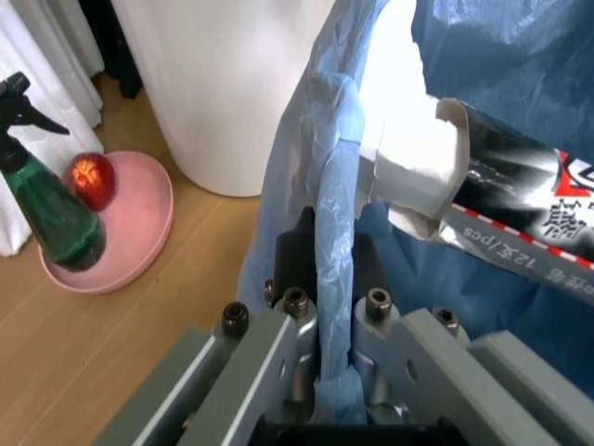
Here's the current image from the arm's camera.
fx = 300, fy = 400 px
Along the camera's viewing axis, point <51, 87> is 18 in out.
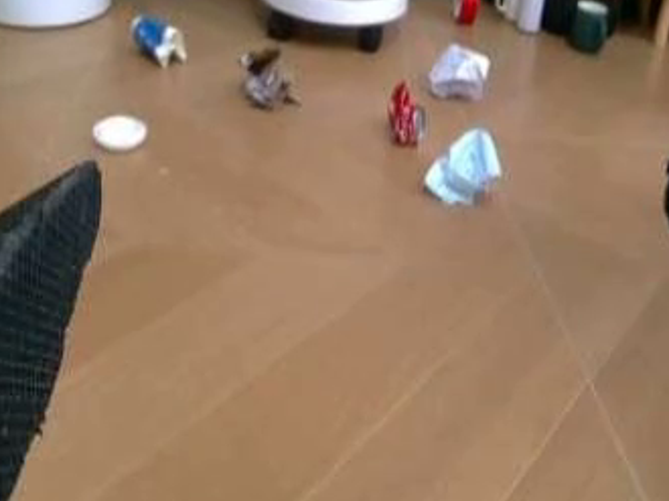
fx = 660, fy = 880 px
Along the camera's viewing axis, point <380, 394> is 31 in out.
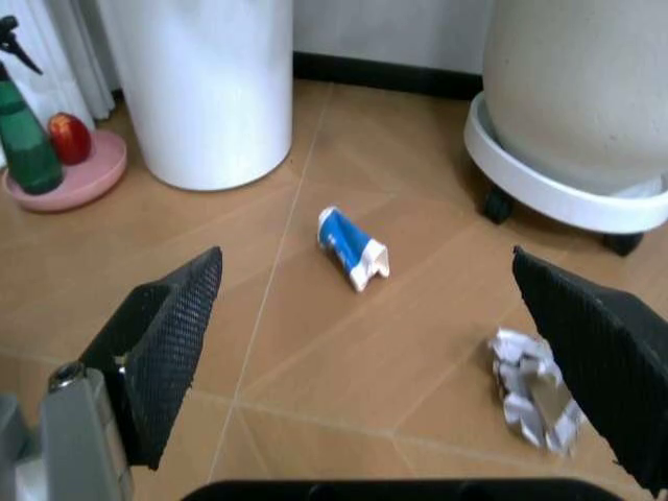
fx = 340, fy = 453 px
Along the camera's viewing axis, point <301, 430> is 17 in out.
